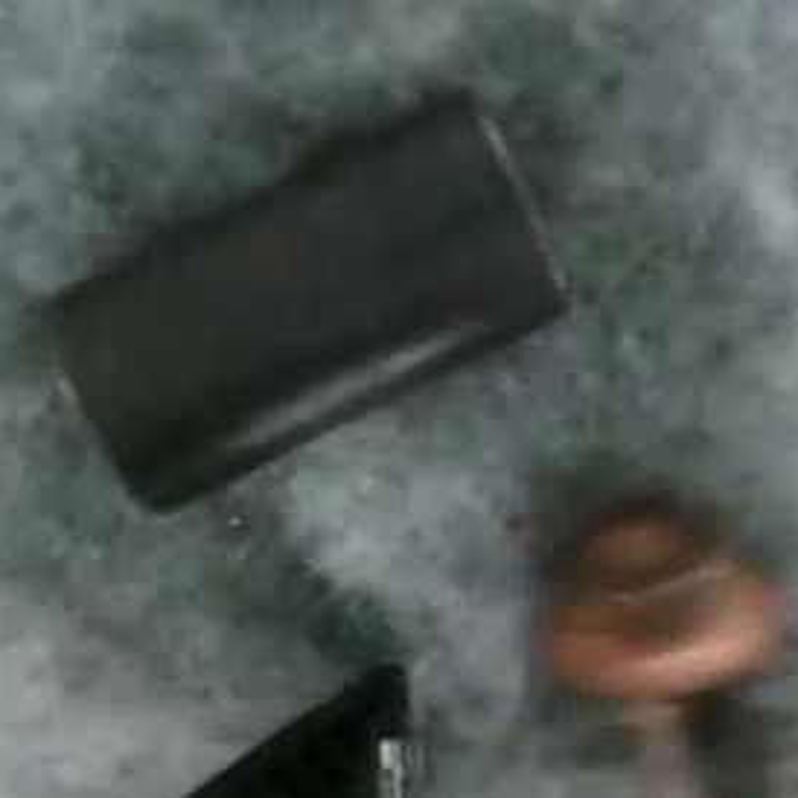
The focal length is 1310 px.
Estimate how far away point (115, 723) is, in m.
0.11
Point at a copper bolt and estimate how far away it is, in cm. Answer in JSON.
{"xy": [674, 691], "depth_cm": 10.8}
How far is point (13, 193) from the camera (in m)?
0.10
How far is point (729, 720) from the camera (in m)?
0.12
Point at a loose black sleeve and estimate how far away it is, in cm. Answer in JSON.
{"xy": [304, 295], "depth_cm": 8.8}
